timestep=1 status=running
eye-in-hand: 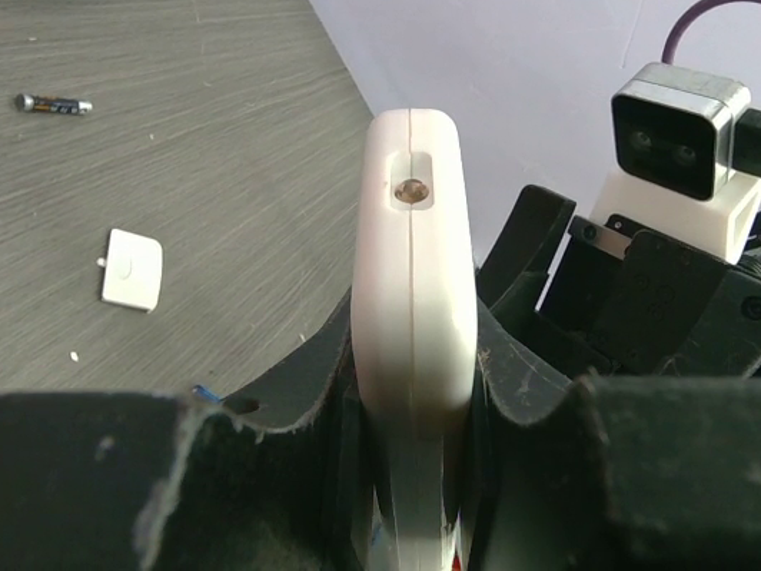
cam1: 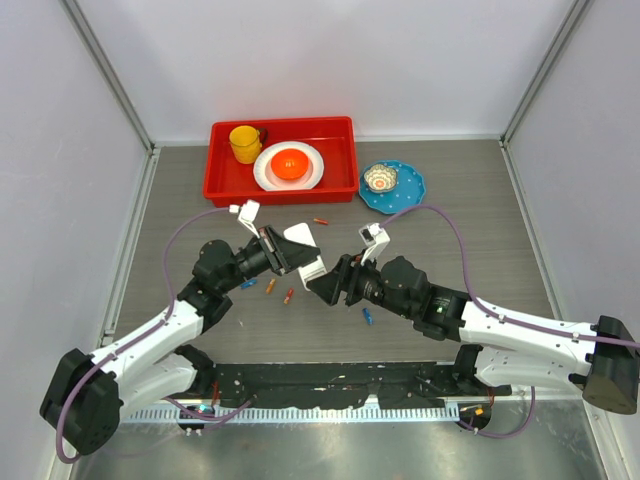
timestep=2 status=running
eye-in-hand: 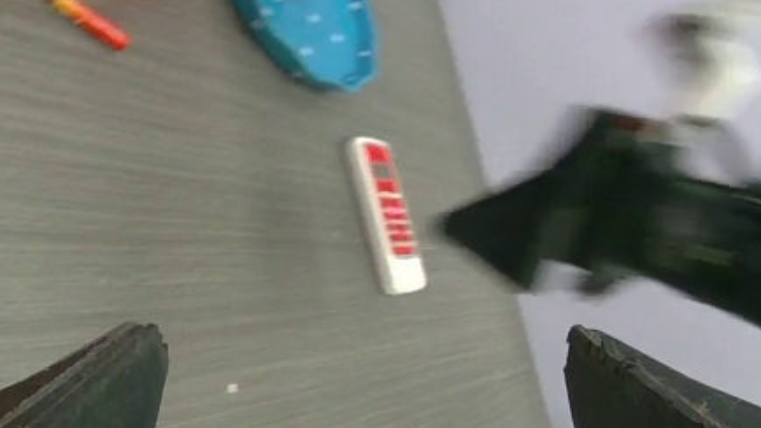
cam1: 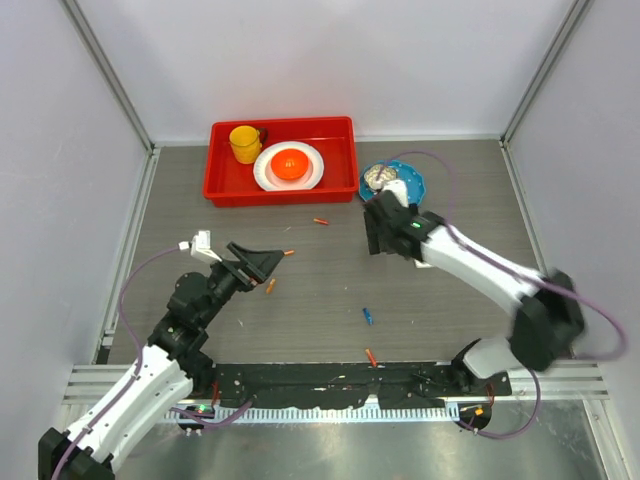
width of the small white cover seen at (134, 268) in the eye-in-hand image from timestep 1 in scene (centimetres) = 3.5
